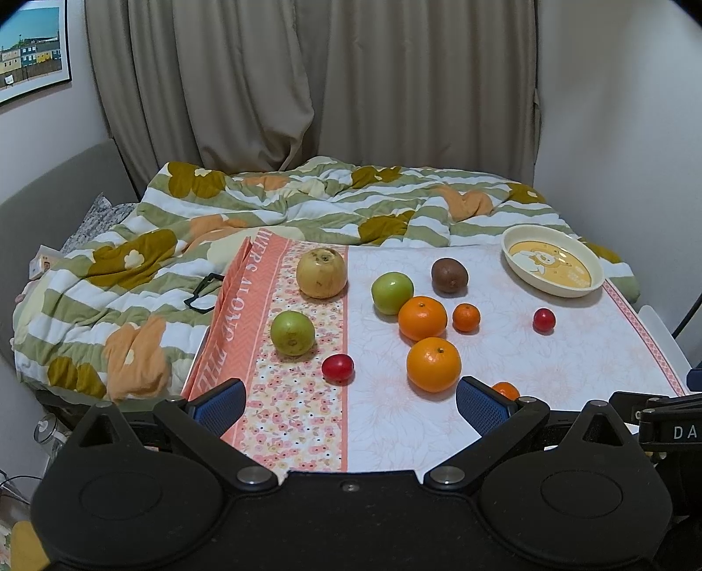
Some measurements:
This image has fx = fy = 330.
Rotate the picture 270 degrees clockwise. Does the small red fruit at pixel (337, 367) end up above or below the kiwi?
below
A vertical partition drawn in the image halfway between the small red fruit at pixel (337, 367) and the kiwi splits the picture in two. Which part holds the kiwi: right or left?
right
